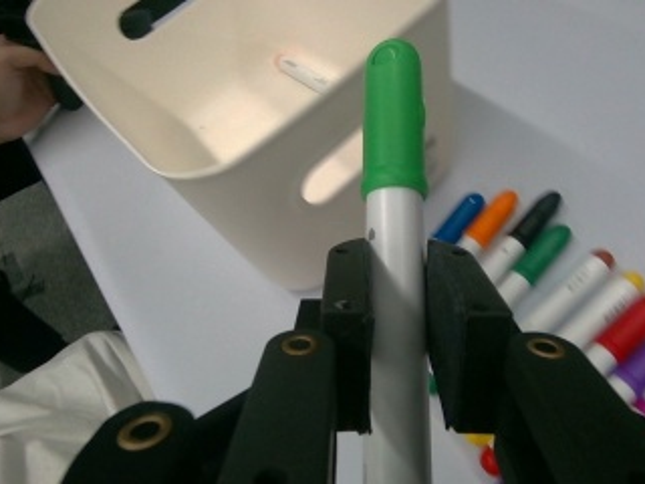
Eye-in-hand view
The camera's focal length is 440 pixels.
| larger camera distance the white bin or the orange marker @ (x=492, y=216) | The white bin |
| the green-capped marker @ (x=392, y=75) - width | 17mm |
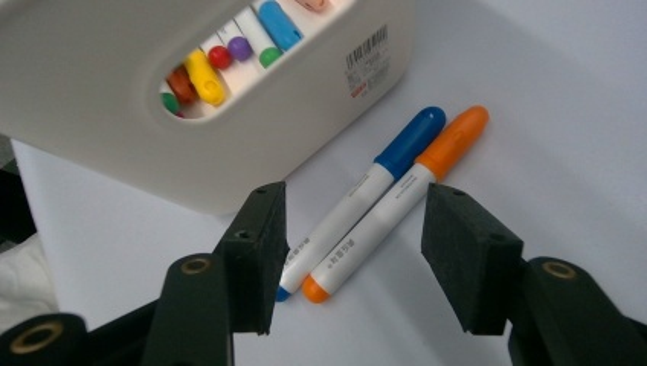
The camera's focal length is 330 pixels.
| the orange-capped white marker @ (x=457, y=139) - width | 13mm |
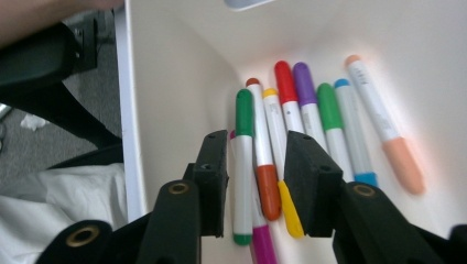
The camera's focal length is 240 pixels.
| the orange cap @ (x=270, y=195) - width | 15mm |
